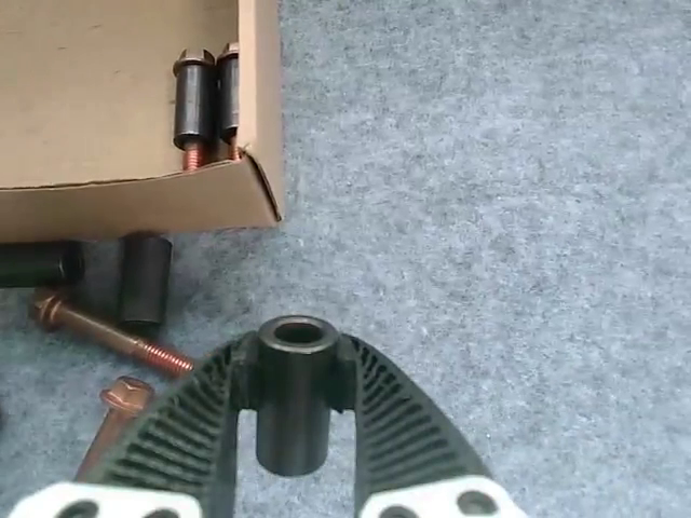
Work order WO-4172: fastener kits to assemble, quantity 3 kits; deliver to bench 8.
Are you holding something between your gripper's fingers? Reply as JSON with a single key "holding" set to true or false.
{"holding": true}

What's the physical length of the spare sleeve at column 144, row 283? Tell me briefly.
Maybe 40 mm.

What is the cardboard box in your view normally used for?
It is normally used for storing or carrying things.

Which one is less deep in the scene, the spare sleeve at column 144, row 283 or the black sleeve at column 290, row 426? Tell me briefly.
It looks like the black sleeve is nearer.

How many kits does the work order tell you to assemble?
3 kits

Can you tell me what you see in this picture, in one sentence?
My gripper is holding a dark cylindrical sleeve above a grey fabric surface, with copper-coloured bolts, more dark sleeves and an open cardboard box nearby.

